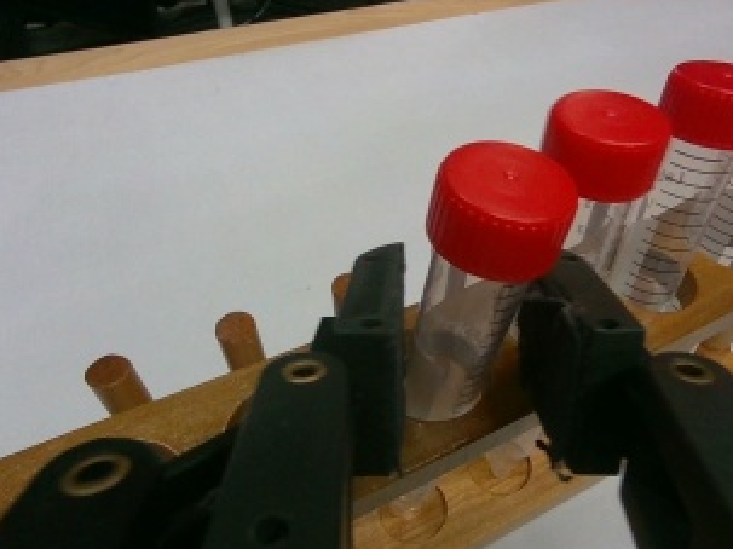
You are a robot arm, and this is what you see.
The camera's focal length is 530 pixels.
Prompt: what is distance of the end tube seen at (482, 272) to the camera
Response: The depth is 2.5 in.

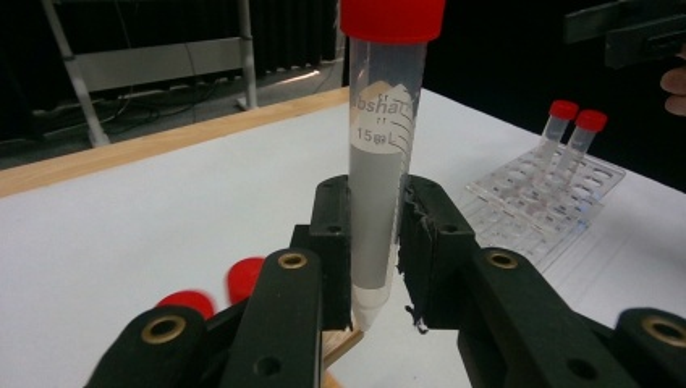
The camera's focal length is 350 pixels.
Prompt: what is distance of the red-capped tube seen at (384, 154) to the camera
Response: The depth is 3.2 in.

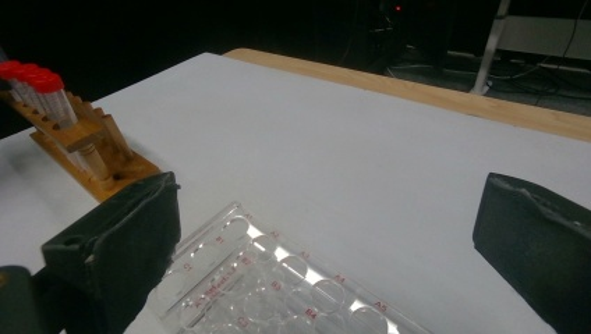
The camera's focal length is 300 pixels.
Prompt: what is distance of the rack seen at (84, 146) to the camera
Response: The depth is 10.8 in.

